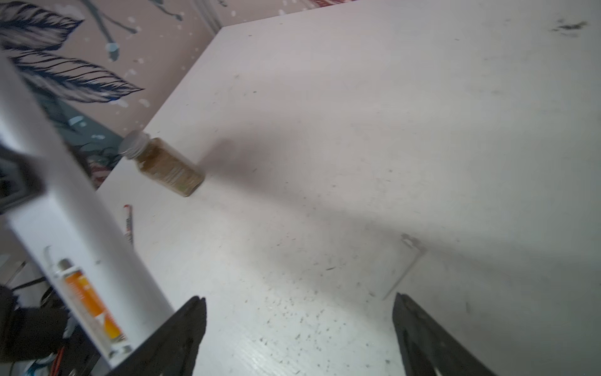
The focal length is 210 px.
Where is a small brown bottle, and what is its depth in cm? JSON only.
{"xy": [164, 167], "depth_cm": 32.4}
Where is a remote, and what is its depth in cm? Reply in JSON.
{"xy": [69, 208], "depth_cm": 10.4}
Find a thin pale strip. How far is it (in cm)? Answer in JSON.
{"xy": [406, 265], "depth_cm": 20.7}
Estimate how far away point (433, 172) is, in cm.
23.7
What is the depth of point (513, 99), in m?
0.24
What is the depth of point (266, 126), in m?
0.38
